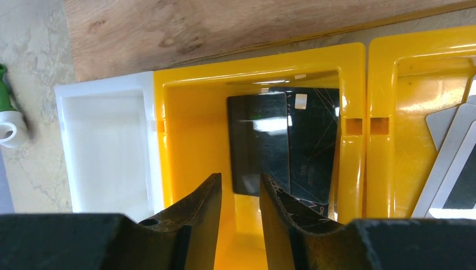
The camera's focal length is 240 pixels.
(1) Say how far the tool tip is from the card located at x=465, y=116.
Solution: approx. 13.6 centimeters
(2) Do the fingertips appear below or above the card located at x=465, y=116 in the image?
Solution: below
